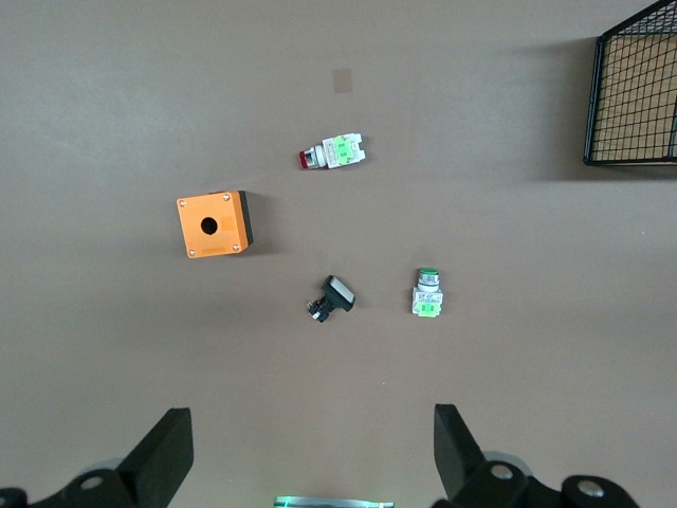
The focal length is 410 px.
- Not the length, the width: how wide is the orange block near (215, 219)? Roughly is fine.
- 0.09 metres
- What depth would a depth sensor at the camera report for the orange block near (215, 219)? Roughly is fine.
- 0.51 metres
